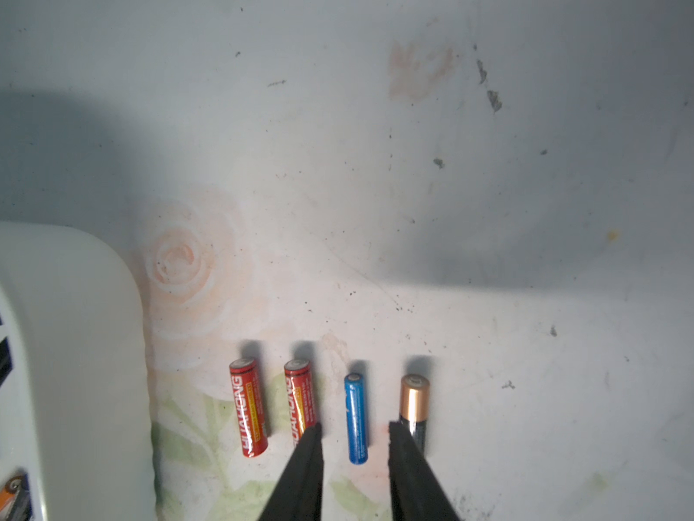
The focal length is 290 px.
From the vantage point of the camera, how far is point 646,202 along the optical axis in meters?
0.128

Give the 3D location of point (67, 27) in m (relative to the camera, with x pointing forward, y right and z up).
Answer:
(0.151, -0.143, 0.111)

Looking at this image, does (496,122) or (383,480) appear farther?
(383,480)

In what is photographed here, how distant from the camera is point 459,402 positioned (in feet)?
0.492

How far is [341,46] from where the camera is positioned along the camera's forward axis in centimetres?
13.5

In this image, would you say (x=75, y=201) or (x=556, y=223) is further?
(x=75, y=201)

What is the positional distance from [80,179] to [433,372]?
0.704 ft

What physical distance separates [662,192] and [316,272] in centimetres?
15.6

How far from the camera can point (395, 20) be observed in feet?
0.431

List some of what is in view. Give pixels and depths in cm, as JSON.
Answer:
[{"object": "copper-black", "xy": [415, 397], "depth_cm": 14.0}]

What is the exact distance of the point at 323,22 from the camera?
0.443 feet

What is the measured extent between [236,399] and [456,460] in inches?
4.76

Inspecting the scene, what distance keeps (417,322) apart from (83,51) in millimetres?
215

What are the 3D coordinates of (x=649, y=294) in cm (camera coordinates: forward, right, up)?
(13.2, 13.6, -1.4)

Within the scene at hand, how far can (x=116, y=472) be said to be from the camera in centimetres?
14.4

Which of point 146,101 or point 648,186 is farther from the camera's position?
point 146,101

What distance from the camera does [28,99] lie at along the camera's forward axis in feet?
0.521

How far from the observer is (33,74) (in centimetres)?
15.7
